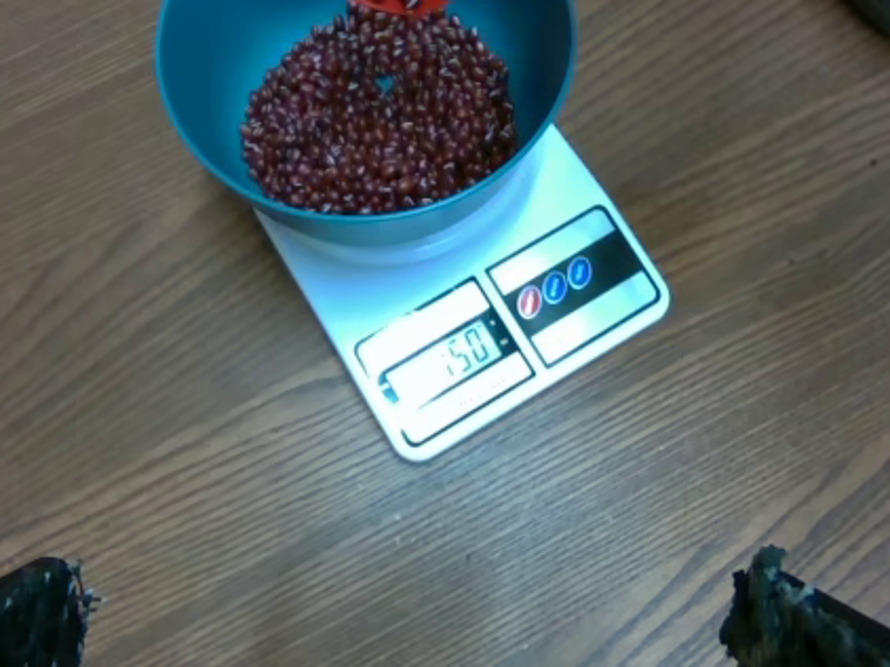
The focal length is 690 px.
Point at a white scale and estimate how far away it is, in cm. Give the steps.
Pixel: (467, 313)
Opposite edges: (334, 344), (600, 186)
Apparent size = sqrt((600 - 334)**2 + (344 - 186)**2) = 309 px
Physical size ~ 15.2 cm
Depth = focal length * physical size / apparent size = 690 * 15.2 / 309 = 33.9 cm
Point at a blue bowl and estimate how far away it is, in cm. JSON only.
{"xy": [237, 17], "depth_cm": 31.2}
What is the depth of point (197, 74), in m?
0.295
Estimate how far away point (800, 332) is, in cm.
33.9
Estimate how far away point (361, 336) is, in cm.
32.2
